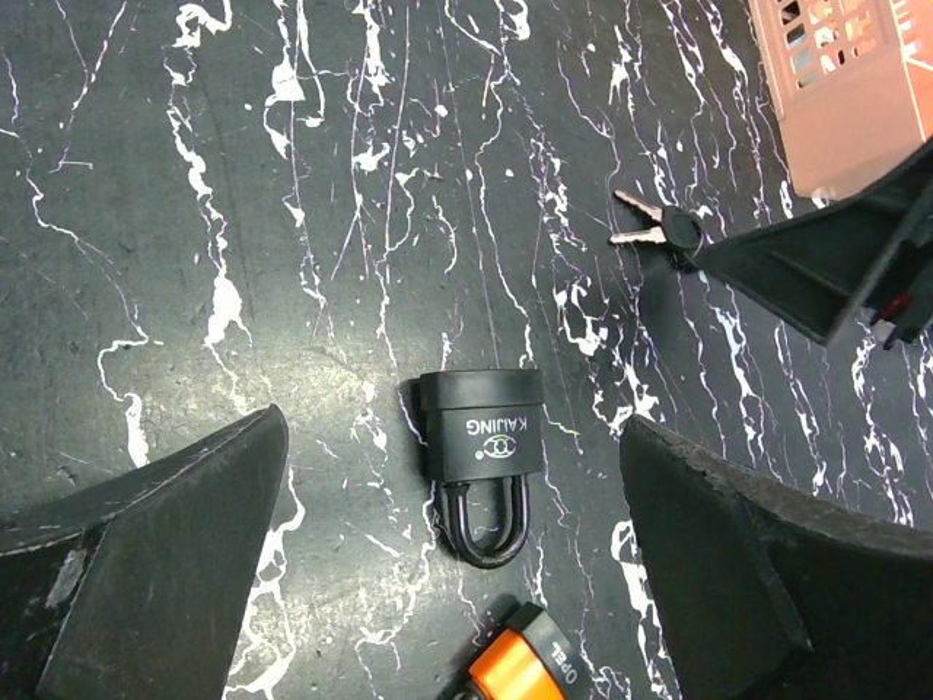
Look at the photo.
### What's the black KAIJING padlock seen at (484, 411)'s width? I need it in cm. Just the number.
5.2

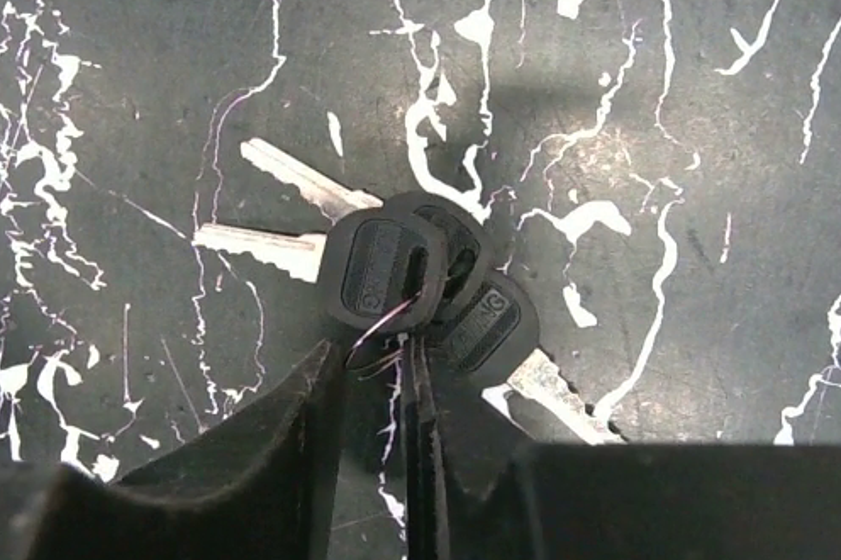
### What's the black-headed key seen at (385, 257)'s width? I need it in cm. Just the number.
2.7

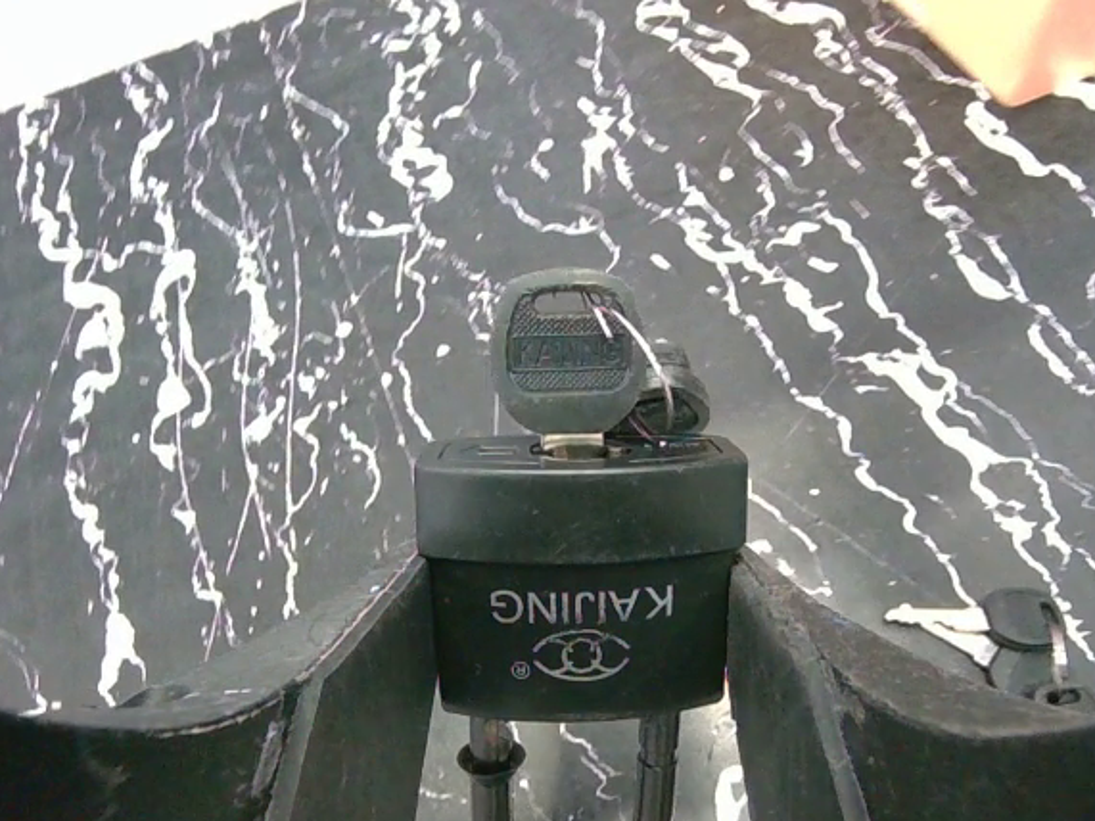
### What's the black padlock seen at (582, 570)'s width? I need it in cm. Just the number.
5.1

